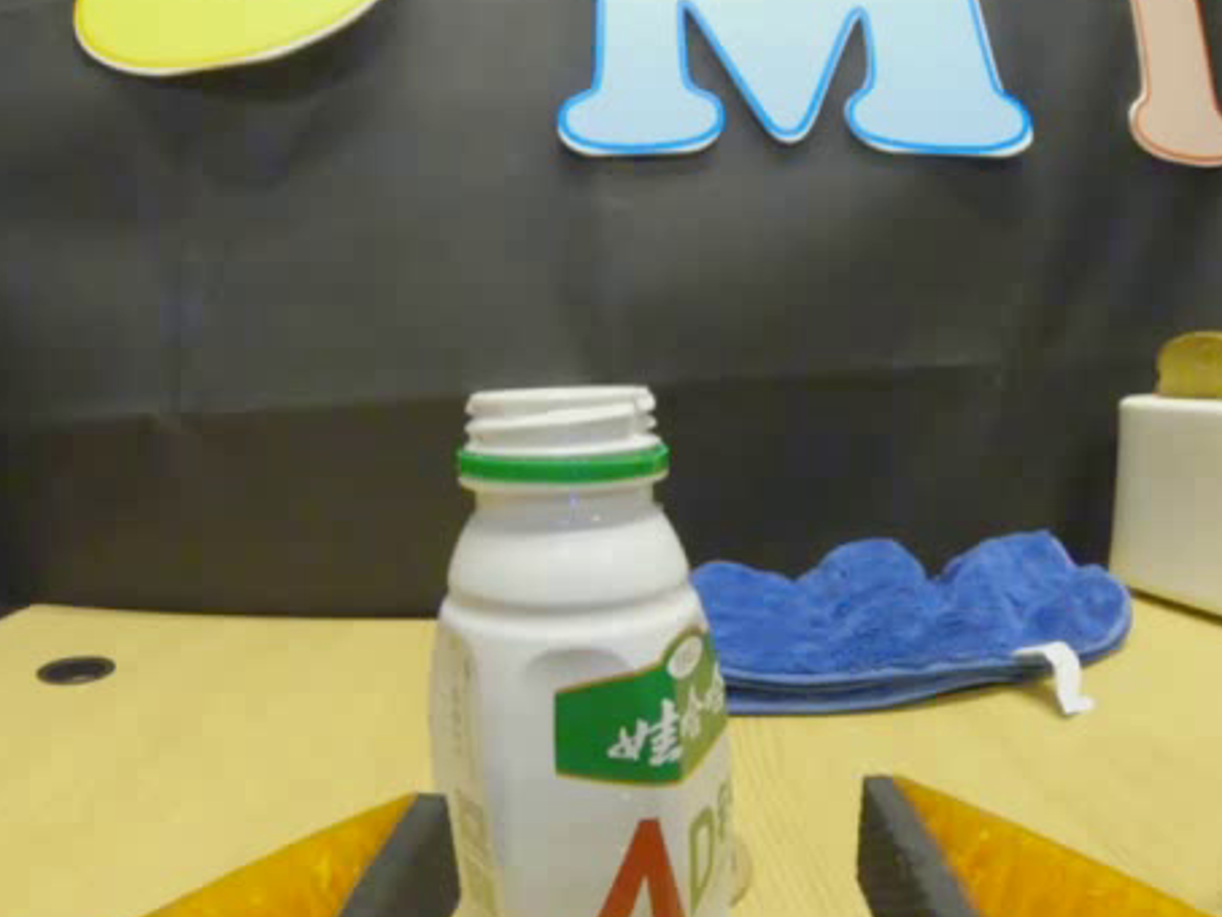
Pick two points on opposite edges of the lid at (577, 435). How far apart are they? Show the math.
Real size ≈ 3.5 cm
Endpoints: (468, 435), (654, 435)
Size in pixels = 654 - 468 = 186 px
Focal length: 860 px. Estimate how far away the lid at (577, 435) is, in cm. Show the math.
Distance = focal length * real size / size in pixels = 860 * 3.5 / 186 = 16.2 cm
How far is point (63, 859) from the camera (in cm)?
26.3
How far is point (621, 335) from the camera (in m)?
0.578
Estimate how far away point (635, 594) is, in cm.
15.8
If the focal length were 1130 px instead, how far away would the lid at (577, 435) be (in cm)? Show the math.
Distance = focal length * real size / size in pixels = 1130 * 3.5 / 186 = 21.3 cm
